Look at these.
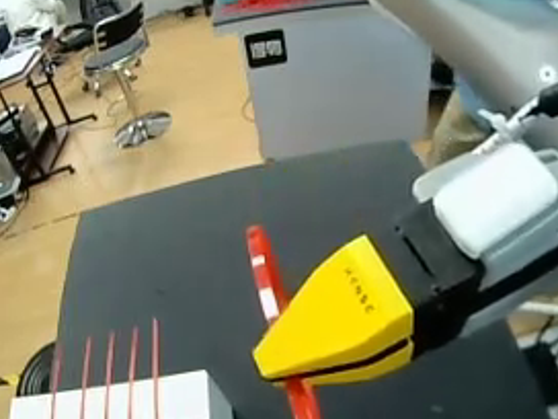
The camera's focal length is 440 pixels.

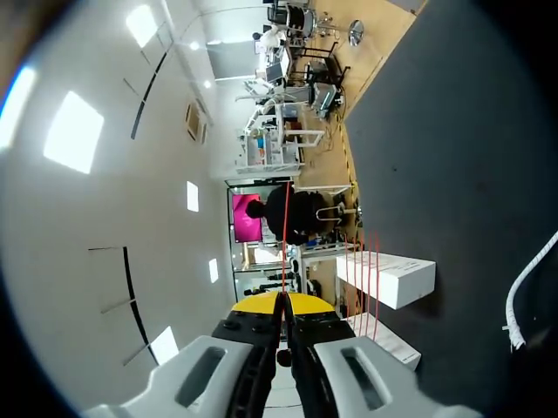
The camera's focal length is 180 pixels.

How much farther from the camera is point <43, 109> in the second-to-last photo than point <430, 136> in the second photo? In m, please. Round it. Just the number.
2.5
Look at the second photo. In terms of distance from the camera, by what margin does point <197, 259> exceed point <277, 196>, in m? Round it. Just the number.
1.8
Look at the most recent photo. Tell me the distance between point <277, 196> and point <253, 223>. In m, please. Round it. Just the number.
0.7
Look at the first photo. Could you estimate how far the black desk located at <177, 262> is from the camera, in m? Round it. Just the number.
0.7
